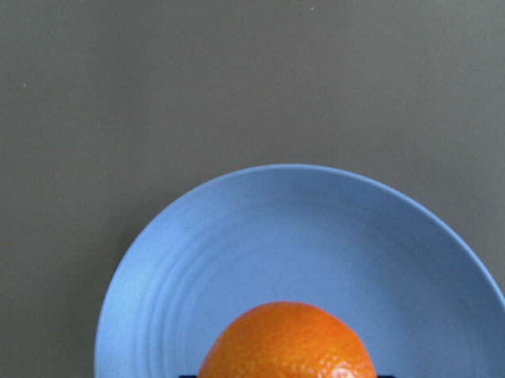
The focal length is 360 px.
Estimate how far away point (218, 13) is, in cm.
25.6
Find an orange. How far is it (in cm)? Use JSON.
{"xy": [281, 339], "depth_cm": 12.2}
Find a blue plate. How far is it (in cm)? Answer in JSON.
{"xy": [327, 238], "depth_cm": 22.9}
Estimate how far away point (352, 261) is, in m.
0.23
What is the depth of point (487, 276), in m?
0.20
